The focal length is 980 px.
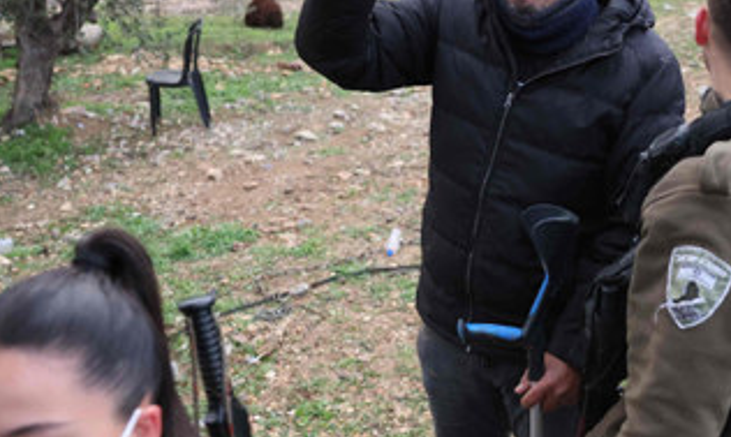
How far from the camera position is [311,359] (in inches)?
207

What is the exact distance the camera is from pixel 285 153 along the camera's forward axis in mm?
8494

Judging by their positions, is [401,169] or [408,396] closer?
[408,396]

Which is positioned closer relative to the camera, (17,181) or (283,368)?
(283,368)

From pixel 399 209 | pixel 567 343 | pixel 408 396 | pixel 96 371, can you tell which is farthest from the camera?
pixel 399 209

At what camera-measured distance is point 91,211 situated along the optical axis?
743 cm

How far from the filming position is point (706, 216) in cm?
166

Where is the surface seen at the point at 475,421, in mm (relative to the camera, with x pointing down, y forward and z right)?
(566, 2705, 306)

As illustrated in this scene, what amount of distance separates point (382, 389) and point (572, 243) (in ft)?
9.03

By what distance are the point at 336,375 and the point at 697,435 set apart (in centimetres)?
346

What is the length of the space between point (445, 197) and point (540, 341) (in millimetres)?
458

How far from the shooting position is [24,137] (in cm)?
906

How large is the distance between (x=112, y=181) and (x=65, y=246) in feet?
4.40

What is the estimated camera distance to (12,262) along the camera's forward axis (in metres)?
6.60

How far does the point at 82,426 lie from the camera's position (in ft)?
4.44

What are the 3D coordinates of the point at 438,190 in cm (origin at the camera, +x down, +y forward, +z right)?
(-7, 258, 19)

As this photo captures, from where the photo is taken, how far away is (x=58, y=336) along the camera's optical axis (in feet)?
4.47

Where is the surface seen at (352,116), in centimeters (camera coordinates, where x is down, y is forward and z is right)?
(-96, 946, -10)

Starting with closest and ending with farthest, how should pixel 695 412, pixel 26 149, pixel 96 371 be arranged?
1. pixel 96 371
2. pixel 695 412
3. pixel 26 149

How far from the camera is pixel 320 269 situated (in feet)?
20.5

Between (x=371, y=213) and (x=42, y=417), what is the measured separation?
5.78m

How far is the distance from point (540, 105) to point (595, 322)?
1.95 feet
